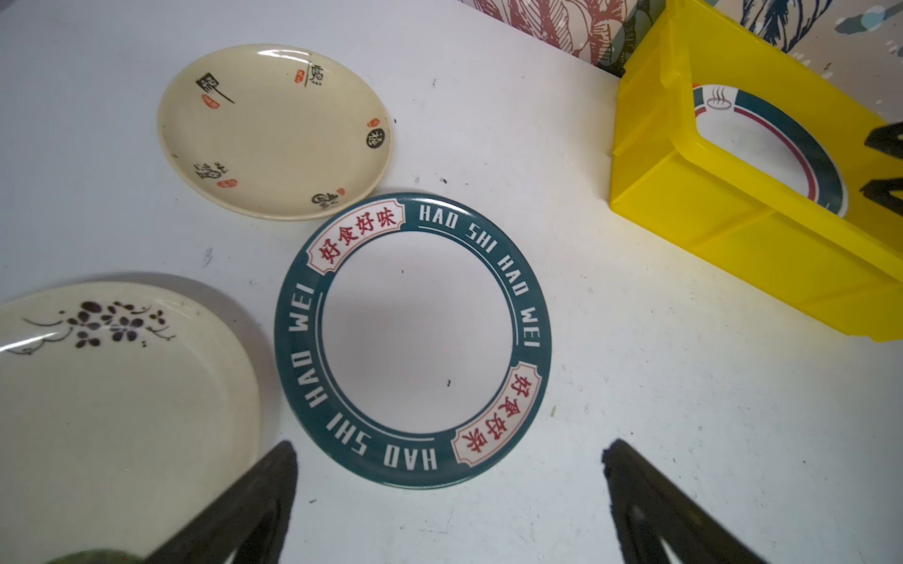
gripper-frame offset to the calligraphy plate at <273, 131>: Left 13.3 cm, up 7.1 cm, forward 19.8 cm.
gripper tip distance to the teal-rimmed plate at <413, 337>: 12.6 cm.
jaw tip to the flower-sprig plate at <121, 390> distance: 18.2 cm.
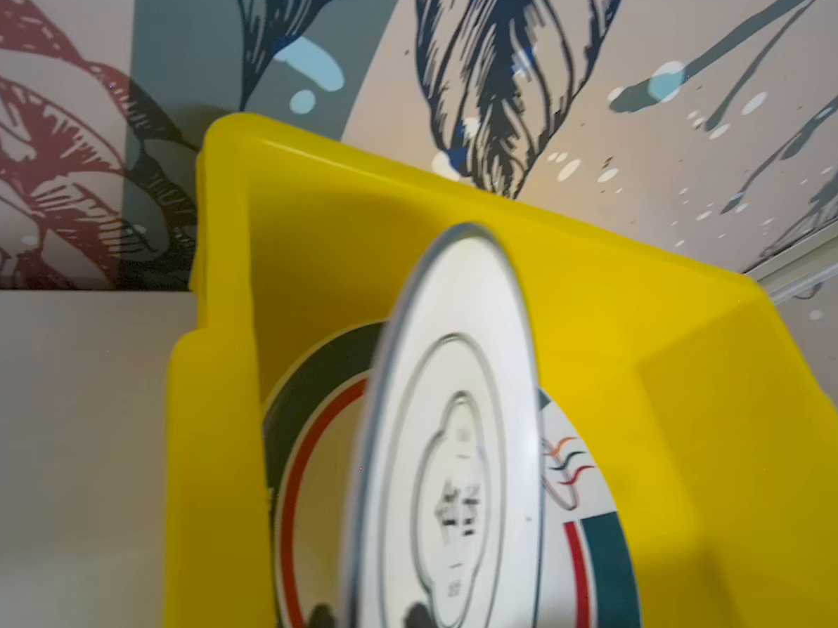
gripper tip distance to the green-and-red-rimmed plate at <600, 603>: 17.4 cm.
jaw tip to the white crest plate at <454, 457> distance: 6.5 cm.
